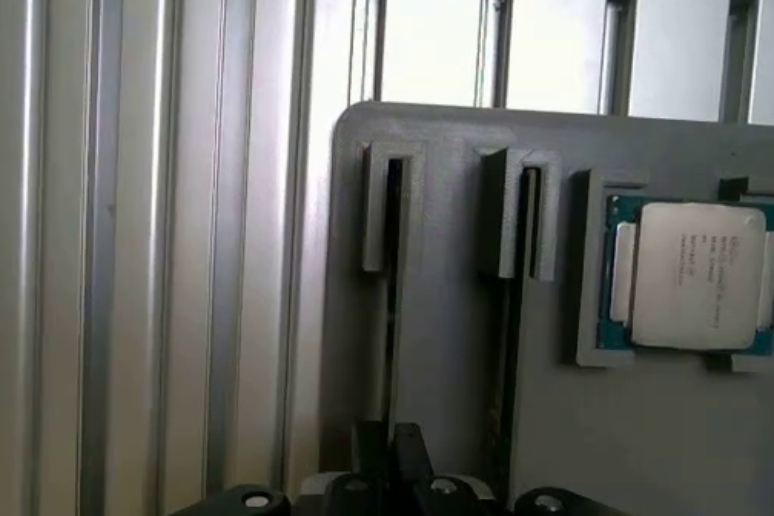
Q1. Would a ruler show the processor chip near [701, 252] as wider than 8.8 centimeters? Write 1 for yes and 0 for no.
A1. 0

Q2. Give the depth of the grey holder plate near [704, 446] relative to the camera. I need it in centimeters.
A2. 19.1 centimeters.

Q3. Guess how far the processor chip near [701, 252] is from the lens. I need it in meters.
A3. 0.173 meters.

